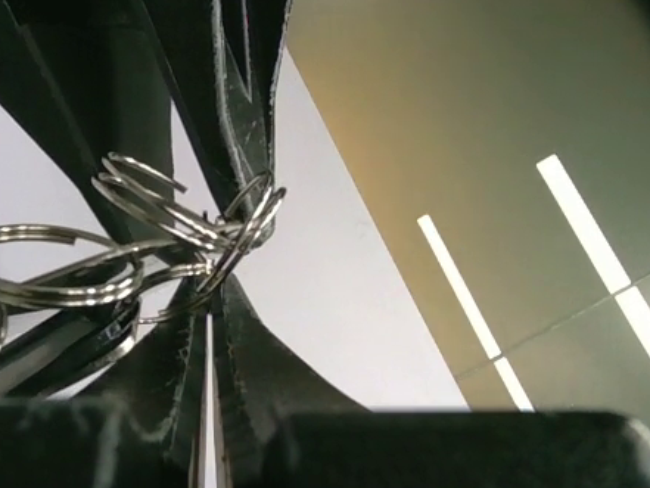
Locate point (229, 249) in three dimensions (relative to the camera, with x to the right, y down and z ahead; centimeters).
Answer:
(-2.0, 0.1, 13.1)

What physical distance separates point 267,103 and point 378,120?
0.960m

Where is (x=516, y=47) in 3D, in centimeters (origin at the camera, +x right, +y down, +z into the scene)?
(34.1, -35.7, 120.8)

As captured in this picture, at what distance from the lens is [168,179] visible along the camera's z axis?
149 mm

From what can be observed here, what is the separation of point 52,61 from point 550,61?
1218mm

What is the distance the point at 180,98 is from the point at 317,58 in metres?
0.993

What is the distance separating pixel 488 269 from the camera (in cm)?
107.0

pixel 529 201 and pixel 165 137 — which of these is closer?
pixel 165 137

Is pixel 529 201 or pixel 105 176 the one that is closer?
pixel 105 176

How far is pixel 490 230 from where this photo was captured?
108.9 cm

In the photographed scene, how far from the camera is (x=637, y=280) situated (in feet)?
3.738

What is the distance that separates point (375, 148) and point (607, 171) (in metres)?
0.417

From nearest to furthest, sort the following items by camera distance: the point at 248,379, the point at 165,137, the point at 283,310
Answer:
the point at 248,379
the point at 165,137
the point at 283,310

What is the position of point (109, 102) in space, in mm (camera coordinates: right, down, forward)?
(-52, -34, 146)

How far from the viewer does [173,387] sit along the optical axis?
0.267 ft

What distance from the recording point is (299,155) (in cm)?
93.7

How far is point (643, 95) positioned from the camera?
1.257 metres

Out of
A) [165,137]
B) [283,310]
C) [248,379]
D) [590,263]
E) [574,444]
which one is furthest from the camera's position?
[590,263]

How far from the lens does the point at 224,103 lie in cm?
12.5

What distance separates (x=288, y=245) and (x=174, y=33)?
2.531 feet

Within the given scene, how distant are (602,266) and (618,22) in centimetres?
49.5

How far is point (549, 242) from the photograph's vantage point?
3.653 feet

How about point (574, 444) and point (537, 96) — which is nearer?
point (574, 444)
